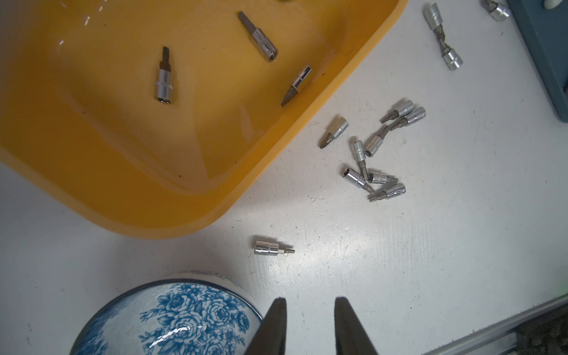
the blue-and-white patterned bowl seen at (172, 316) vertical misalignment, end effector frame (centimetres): 8 down
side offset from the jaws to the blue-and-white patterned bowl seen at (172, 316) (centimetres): 10 to the left
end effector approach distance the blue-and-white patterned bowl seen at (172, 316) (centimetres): 4
